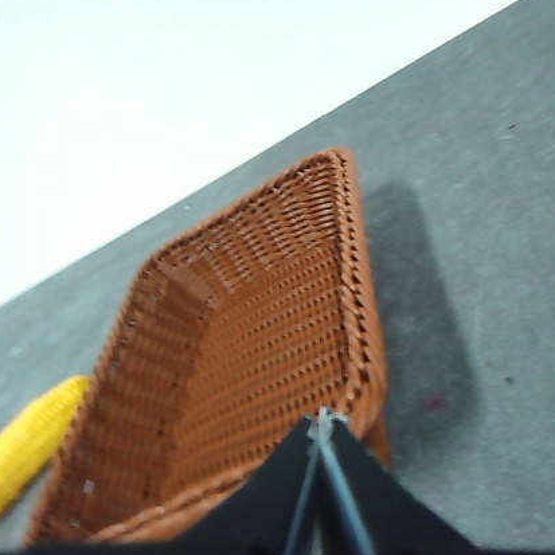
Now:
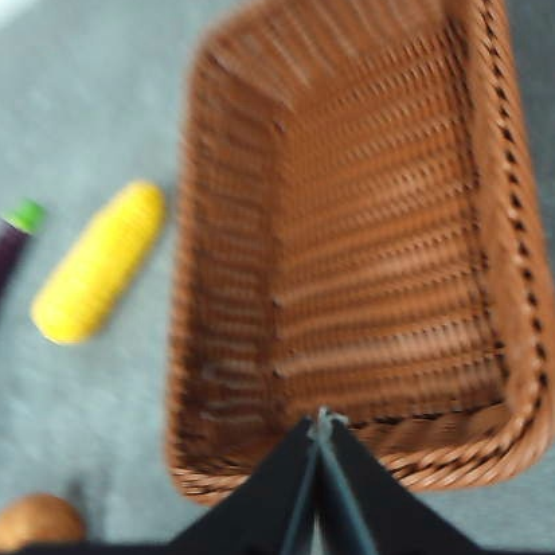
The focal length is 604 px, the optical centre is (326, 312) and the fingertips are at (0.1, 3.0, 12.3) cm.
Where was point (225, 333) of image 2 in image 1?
[117, 461]
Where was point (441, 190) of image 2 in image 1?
[323, 331]
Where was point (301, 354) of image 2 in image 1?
[190, 481]
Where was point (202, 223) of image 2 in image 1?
[117, 370]
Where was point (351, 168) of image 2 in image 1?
[256, 334]
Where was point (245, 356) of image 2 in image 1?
[133, 485]
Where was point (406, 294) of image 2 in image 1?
[288, 409]
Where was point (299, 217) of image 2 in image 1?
[208, 375]
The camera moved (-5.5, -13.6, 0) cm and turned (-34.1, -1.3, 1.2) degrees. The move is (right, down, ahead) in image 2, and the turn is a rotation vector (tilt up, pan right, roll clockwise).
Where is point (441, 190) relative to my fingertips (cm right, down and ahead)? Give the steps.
Same point in image 1: (323, 331)
Lens distortion: small
Without the rotation = (323, 331) rotated by (34.1, 1.3, -1.2) degrees = (334, -70)
Shift in y = -70 - 190 = -260 px
Pixels from centre = -70 - 312 = -382 px
Depth = (focal length × move down - pixels from centre × move ahead) / shift = (604 × (-13.6) - (-382) × 0) / (-260) = (-8214.4 - 0) / (-260) = -8214.4 / (-260) = 31.6 cm
Right of the camera = (x - centre x) × depth / focal length = (441 - 326) × 31.6 / 604 = 6.0 cm
Down from the camera = (y - centre y) × depth / focal length = (190 - 312) × 31.6 / 604 = -6.4 cm
Offset = (right, down, depth) - fingertips = (6.0, -6.4, 31.6) - (0.1, 3.0, 12.3) = (5.9, -9.4, 19.3) cm
Between the fingers? no
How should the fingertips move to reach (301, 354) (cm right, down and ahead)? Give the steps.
Same point in image 1: (190, 481)
Lens distortion: small
Without the rotation = (190, 481) rotated by (34.1, 1.3, -1.2) degrees = (203, 113)
Shift in y = 113 - 354 = -241 px
Pixels from centre = 113 - 312 = -199 px
Depth = (focal length × move down - pixels from centre × move ahead) / shift = (604 × (-13.6) - (-199) × 0) / (-241) = (-8214.4 - 0) / (-241) = -8214.4 / (-241) = 34.1 cm
Right of the camera = (x - centre x) × depth / focal length = (301 - 326) × 34.1 / 604 = -1.4 cm
Down from the camera = (y - centre y) × depth / focal length = (354 - 312) × 34.1 / 604 = 2.4 cm
Offset = (right, down, depth) - fingertips = (-1.4, 2.4, 34.1) - (0.1, 3.0, 12.3) = (-1.5, -0.6, 21.8) cm
Between the fingers? no
